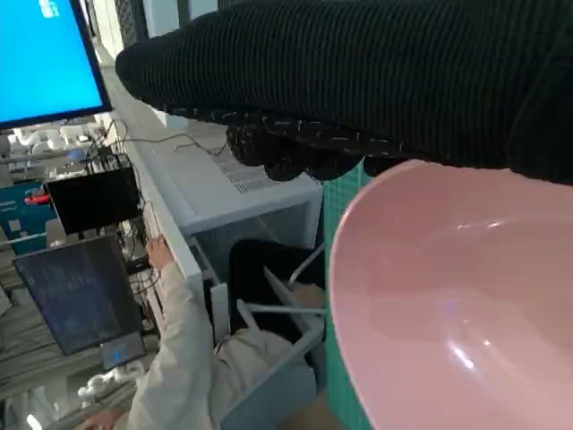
1. How far away does the spot at pixel (263, 331) sit from the point where this was shot (inches)?
38.8 inches.
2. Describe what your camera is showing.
The view is turned sideways, with a dark ribbed gripper finger above a pink bowl on a green surface, and a person in a pale top sitting at a desk with monitors and cables in the background.
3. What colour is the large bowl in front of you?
Pink
4. distance from camera to the spot at (183, 359) (inches)?
30.4 inches.
5. What's the distance from my viewpoint to the spot at pixel (354, 239) (inches)?
6.7 inches.
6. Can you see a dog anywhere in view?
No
